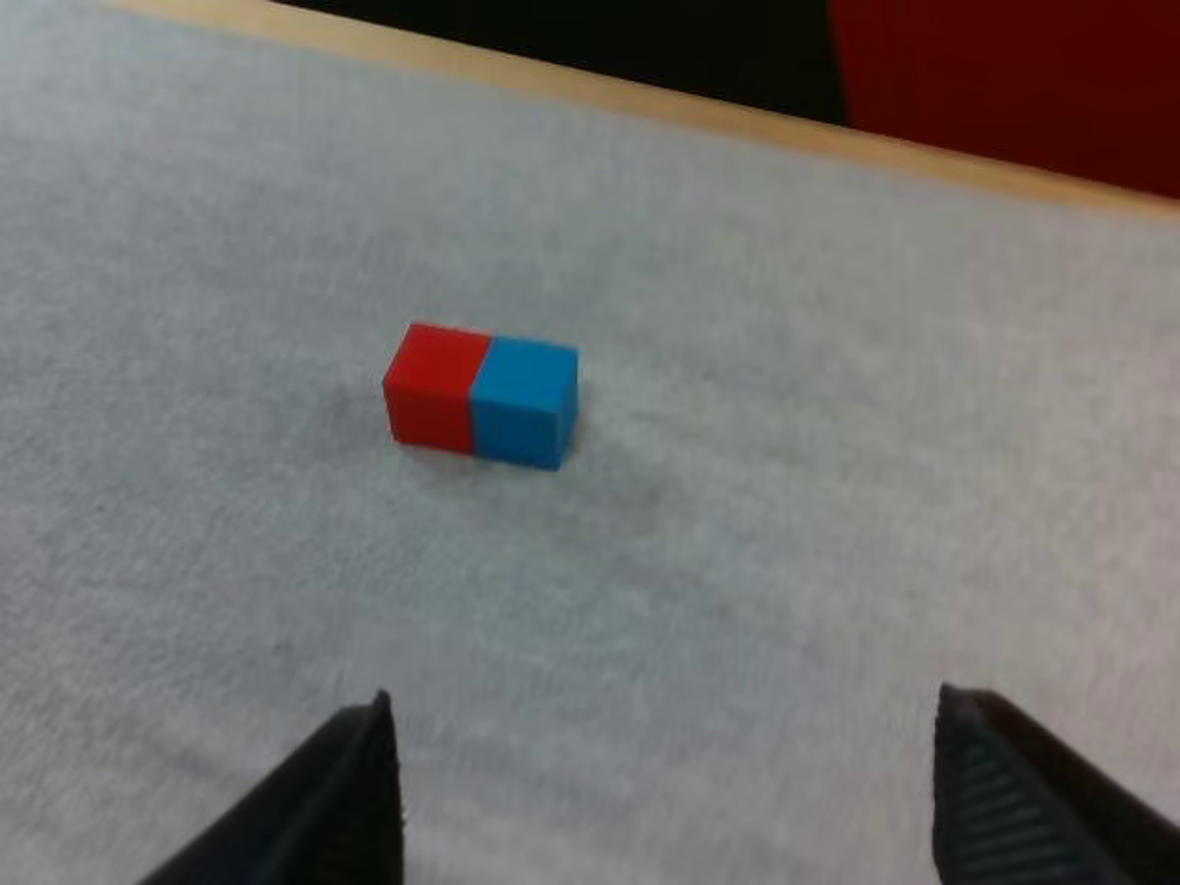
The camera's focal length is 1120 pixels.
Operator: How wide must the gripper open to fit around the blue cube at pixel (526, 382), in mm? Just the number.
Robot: 50
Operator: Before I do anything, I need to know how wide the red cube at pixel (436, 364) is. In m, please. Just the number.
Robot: 0.038
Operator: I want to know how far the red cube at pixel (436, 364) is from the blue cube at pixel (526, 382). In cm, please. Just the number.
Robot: 4.2
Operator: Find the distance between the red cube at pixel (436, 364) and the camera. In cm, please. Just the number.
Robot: 49.9
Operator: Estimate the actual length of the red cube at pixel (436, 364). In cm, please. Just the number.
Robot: 5.4
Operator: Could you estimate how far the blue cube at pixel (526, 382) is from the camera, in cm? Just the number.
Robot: 49.3
